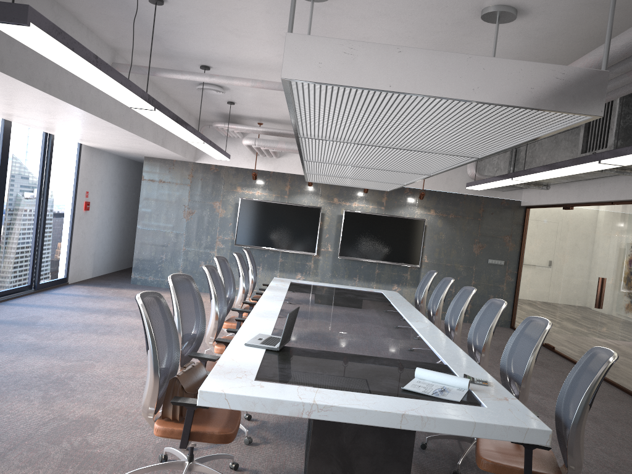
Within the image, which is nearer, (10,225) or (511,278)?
(10,225)

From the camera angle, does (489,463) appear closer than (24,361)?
Yes

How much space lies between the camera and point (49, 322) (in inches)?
276

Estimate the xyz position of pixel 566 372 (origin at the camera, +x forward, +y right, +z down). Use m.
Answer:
(7.62, 3.49, 1.89)

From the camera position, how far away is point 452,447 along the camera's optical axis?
14.7ft

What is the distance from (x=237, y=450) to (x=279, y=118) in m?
6.54

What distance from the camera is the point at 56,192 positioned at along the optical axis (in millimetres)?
9208

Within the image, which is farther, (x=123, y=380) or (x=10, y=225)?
(x=10, y=225)

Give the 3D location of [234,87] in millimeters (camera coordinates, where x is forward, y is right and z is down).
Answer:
(7421, -1100, -2021)

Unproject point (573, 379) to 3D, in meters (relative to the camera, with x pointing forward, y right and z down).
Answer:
(3.31, 1.56, 0.86)

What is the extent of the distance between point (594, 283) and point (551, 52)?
451cm

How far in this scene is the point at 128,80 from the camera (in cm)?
384

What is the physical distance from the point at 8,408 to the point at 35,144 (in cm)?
546

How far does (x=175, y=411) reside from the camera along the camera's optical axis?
315cm

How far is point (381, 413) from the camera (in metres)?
2.91

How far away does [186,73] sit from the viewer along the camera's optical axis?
6152mm

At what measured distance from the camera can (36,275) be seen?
887 centimetres

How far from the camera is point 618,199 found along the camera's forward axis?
7.36 metres

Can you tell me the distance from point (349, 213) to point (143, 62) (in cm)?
519

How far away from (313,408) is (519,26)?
3208 millimetres

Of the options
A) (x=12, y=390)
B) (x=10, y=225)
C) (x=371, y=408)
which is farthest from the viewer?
(x=10, y=225)

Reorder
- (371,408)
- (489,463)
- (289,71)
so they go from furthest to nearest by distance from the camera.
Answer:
(489,463), (371,408), (289,71)

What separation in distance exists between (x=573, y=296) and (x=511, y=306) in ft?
7.86
